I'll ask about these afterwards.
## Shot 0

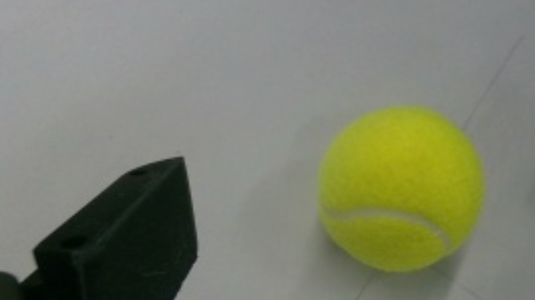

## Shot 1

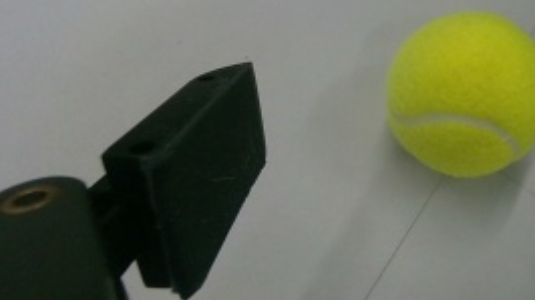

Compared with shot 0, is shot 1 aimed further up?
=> no
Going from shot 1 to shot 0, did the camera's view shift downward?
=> no
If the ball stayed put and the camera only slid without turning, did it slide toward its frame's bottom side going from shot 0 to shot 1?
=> yes
